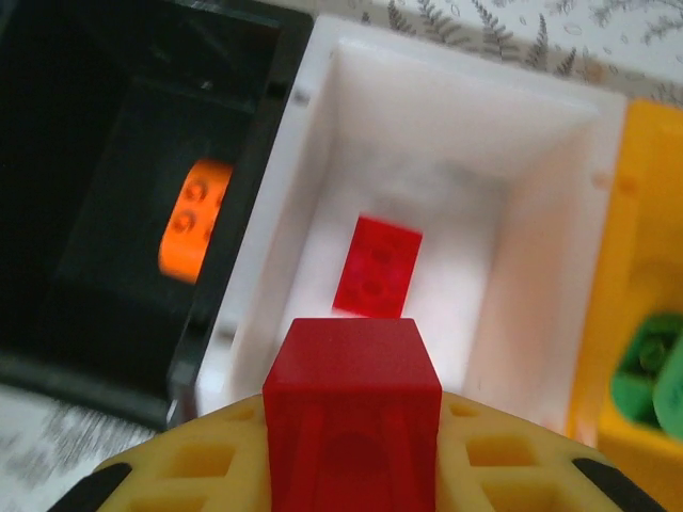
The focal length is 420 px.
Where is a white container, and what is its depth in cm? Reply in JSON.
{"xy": [539, 204], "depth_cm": 17.7}
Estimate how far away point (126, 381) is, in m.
0.17
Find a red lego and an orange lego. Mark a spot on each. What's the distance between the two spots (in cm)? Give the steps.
Red lego: pixel (352, 373), depth ≈ 6.9 cm
Orange lego: pixel (194, 219), depth ≈ 20.1 cm
Offset in the image plane ≈ 8.3 cm
Depth offset = 20.1 − 6.9 = 13.2 cm
Total distance = √(offset in the image plane² + depth offset²) = √(8.3² + 13.2²) = 15.6 cm
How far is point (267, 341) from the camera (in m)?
0.19
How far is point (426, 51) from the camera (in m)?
0.16
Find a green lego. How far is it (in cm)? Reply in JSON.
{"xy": [651, 376], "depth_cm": 19.0}
